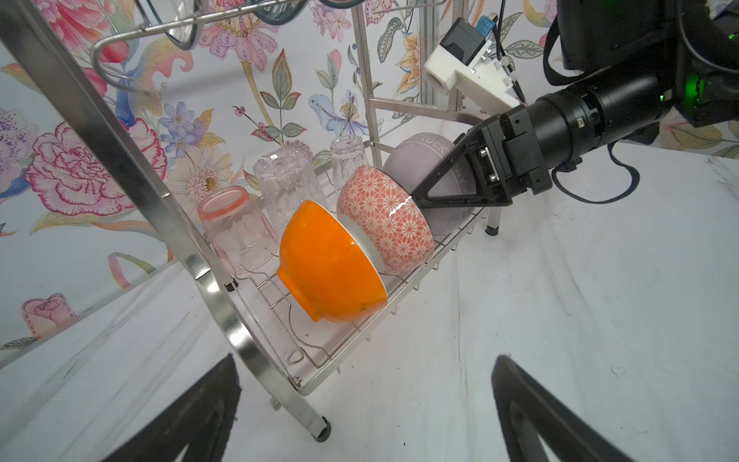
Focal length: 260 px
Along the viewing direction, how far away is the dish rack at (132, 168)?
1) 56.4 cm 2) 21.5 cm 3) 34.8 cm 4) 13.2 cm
4
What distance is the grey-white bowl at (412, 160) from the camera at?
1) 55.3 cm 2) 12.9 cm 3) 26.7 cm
3
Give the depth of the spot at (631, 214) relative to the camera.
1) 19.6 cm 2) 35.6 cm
2
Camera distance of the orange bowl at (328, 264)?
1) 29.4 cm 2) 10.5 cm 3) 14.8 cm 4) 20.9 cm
4
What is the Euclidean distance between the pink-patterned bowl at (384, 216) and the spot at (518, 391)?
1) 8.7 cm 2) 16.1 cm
2
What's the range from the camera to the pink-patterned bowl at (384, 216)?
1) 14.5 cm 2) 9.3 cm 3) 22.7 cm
3
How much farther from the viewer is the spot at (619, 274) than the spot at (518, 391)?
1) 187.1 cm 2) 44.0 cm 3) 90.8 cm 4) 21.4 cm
4
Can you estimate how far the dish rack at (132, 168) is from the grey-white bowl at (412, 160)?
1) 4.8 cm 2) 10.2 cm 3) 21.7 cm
3
